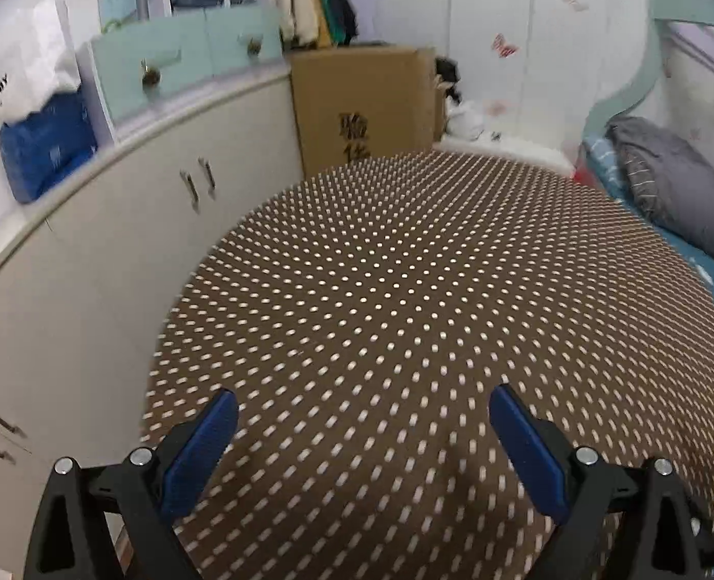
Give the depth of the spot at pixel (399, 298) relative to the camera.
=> I'd say 21.0 cm.
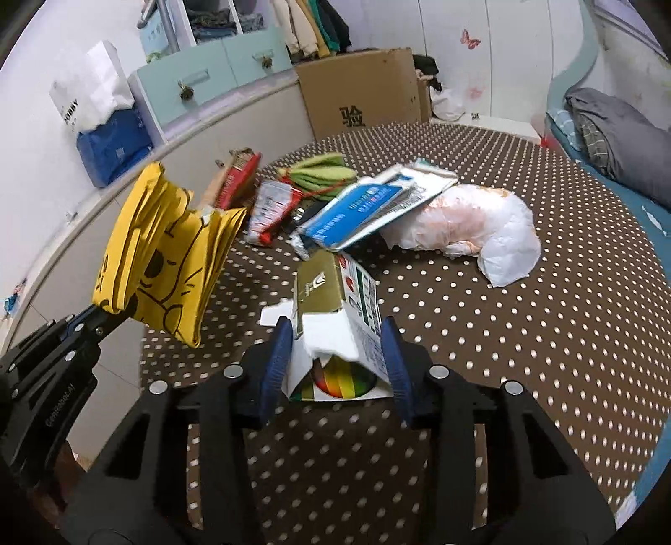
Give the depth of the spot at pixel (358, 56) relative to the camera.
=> I'd say 74.7 cm.
